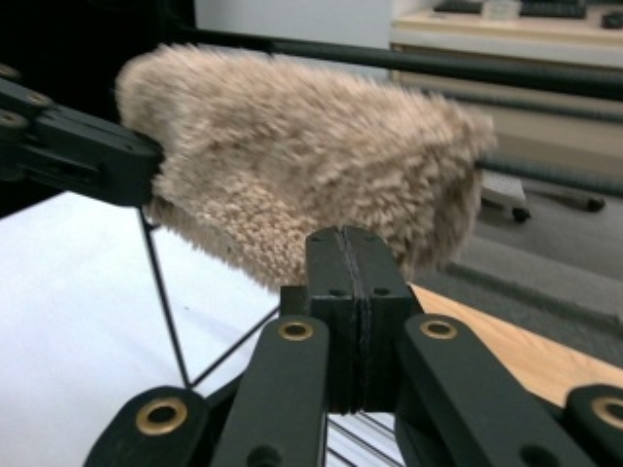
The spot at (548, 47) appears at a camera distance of 42.0 inches.
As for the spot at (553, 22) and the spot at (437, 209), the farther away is the spot at (553, 22).
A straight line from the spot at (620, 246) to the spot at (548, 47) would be 35.0 inches long.
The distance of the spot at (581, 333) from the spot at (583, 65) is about 28.7 inches.
